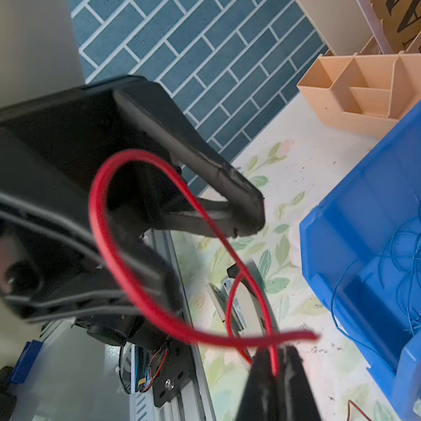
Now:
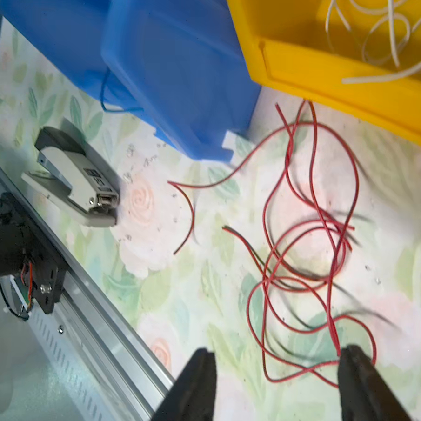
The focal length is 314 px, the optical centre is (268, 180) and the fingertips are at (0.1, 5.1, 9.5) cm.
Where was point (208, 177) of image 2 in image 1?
[373, 411]
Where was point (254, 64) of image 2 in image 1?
out of view
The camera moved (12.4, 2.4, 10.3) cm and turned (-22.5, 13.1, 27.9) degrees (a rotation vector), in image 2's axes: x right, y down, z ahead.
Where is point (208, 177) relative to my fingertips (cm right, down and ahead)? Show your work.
Same point in image 1: (373, 411)
Lens distortion: small
With the camera's turn undone = (373, 411) rotated by (22.5, -13.1, -27.9) degrees = (339, 210)
Parallax in x = 339 - 208 = 131 px
Pixels from centre = 339 - 268 = 71 px
Depth = (focal length · move right - pixels from centre · move ahead) / parallax = (314 · 12.4 - 71 · 10.3) / 131 = (3893.6 - 731.3) / 131 = 3162.3 / 131 = 24.1 cm
Right of the camera = (x - centre x) · depth / focal length = (208 - 268) · 24.1 / 314 = -4.6 cm
Down from the camera = (y - centre y) · depth / focal length = (177 - 180) · 24.1 / 314 = -0.2 cm
Offset = (right, down, depth) - fingertips = (-4.6, -0.2, 24.1) - (0.1, 5.1, 9.5) = (-4.7, -5.3, 14.6) cm
Between the fingers? no
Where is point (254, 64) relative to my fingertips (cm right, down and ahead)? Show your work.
Same point in image 1: out of view, so can't triangulate
Depth ≈ 17.6 cm
Right of the camera ≈ -0.8 cm
Down from the camera ≈ -6.1 cm
Offset = (right, down, depth) - fingertips = (-0.8, -6.1, 17.6) - (0.1, 5.1, 9.5) = (-0.9, -11.2, 8.1) cm
Between the fingers? no
